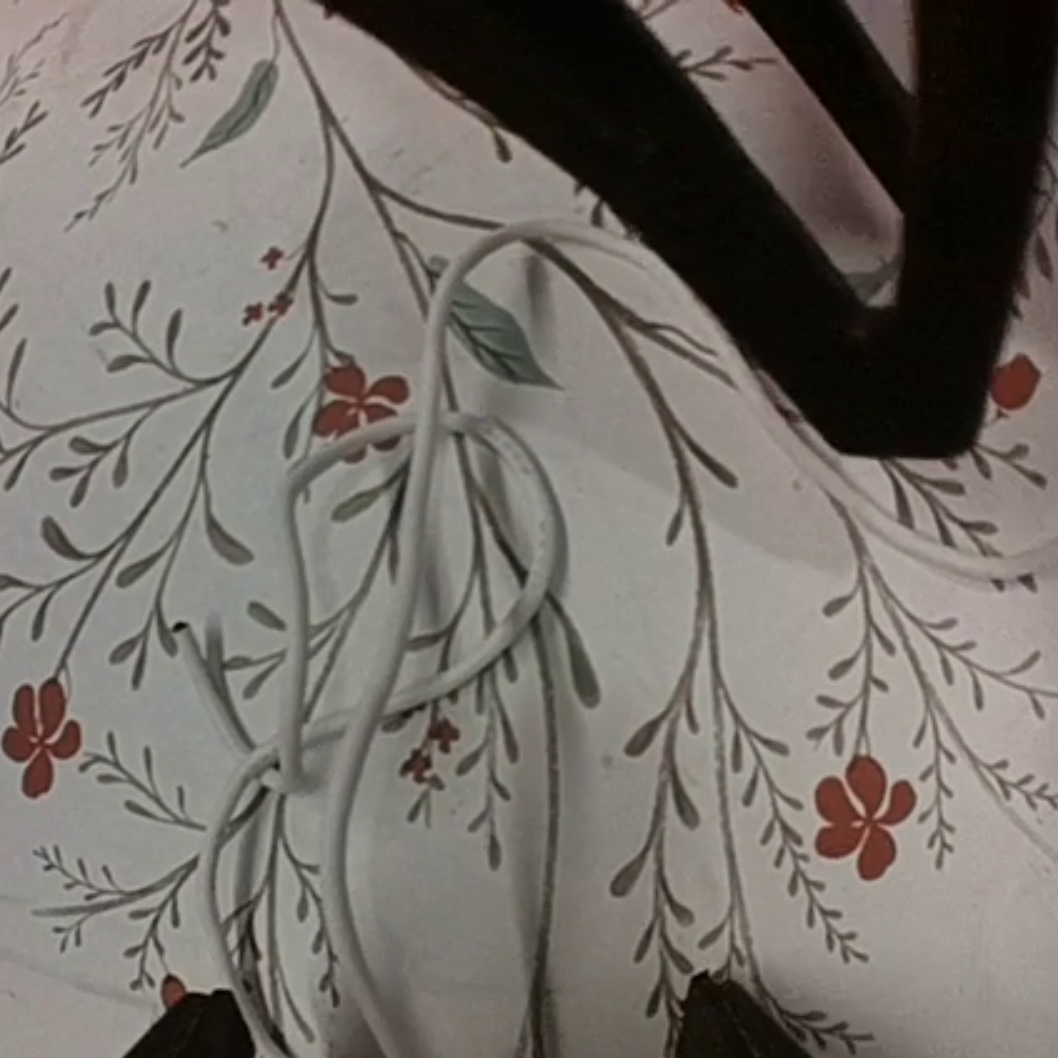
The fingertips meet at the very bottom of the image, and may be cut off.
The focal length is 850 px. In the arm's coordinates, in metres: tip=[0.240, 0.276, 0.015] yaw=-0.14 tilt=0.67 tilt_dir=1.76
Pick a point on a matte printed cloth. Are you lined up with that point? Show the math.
Matte printed cloth: at (106, 261)
Going straight down, the gripper lands at: (477, 1007)
Offset right in the picture: about -0.066 m
Offset up in the picture: about 0.122 m
Picture right, in the arm's axes = (cos(yaw), sin(yaw)) = (cos(-0.14), sin(-0.14)) = (0.990, -0.140)
Picture up, in the arm's axes = (-sin(yaw), cos(yaw)) = (0.140, 0.990)
Move = offset right * picture right + offset up * picture up = -0.066 * (0.990, -0.140) + 0.122 * (0.140, 0.990) = (-0.048, 0.130) m
New position = tip + move = (0.240, 0.276) + (-0.048, 0.130) = (0.192, 0.406) m
Distance to move = sqrt((-0.048)^2 + 0.130^2) = 0.139 m
Lined up (within 0.02 m)? 0.139 >= 0.02, so no
